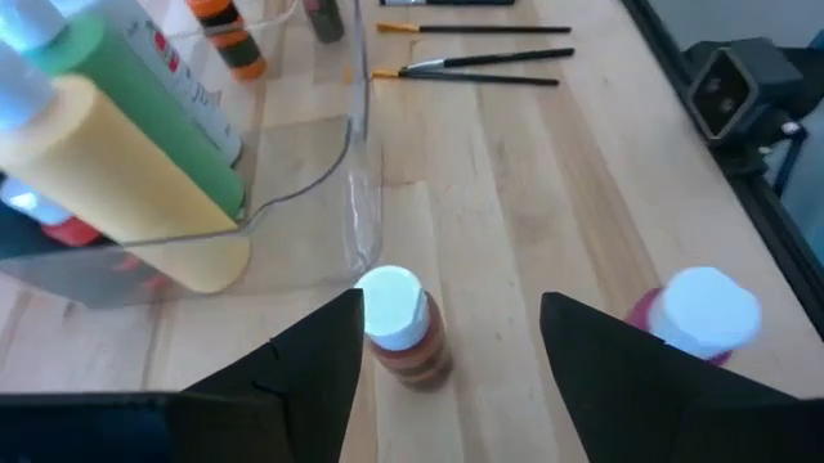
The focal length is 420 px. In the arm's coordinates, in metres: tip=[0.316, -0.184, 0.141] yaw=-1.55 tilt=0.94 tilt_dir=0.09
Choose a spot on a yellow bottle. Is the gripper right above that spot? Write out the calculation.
Yellow bottle: at (75, 149)
Spot straight below the gripper: (457, 410)
Offset right in the image ≈ -0.149 m
Offset up in the image ≈ 0.076 m
Image right, in the arm's axes = (cos(yaw), sin(yaw)) = (cos(-1.55), sin(-1.55)) = (0.021, -1.000)
Image up, in the arm's axes = (-sin(yaw), cos(yaw)) = (1.000, 0.021)
Move = offset right * image right + offset up * image up = -0.149 * (0.021, -1.000) + 0.076 * (1.000, 0.021) = (0.073, 0.151) m
Goal = tip + move = (0.316, -0.184) + (0.073, 0.151) = (0.389, -0.033) m
Distance to move = sqrt(0.073^2 + 0.151^2) = 0.168 m
Lined up (within 0.02 m)? 0.168 >= 0.02, so no
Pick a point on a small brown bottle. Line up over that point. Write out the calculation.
Small brown bottle: at (404, 322)
Spot straight below the gripper: (457, 410)
Offset right in the image ≈ -0.018 m
Offset up in the image ≈ 0.011 m
Image right, in the arm's axes = (cos(yaw), sin(yaw)) = (cos(-1.55), sin(-1.55)) = (0.021, -1.000)
Image up, in the arm's axes = (-sin(yaw), cos(yaw)) = (1.000, 0.021)
Move = offset right * image right + offset up * image up = -0.018 * (0.021, -1.000) + 0.011 * (1.000, 0.021) = (0.011, 0.018) m
Goal = tip + move = (0.316, -0.184) + (0.011, 0.018) = (0.327, -0.166) m
Distance to move = sqrt(0.011^2 + 0.018^2) = 0.021 m
Already lined up (within 0.02 m)? 0.021 >= 0.02, so no
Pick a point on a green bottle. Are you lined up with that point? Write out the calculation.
Green bottle: at (72, 45)
Spot straight below the gripper: (457, 410)
Offset right in the image ≈ -0.167 m
Offset up in the image ≈ 0.132 m
Image right, in the arm's axes = (cos(yaw), sin(yaw)) = (cos(-1.55), sin(-1.55)) = (0.021, -1.000)
Image up, in the arm's axes = (-sin(yaw), cos(yaw)) = (1.000, 0.021)
Move = offset right * image right + offset up * image up = -0.167 * (0.021, -1.000) + 0.132 * (1.000, 0.021) = (0.128, 0.170) m
Goal = tip + move = (0.316, -0.184) + (0.128, 0.170) = (0.444, -0.014) m
Distance to move = sqrt(0.128^2 + 0.170^2) = 0.213 m
Lined up (within 0.02 m)? 0.213 >= 0.02, so no
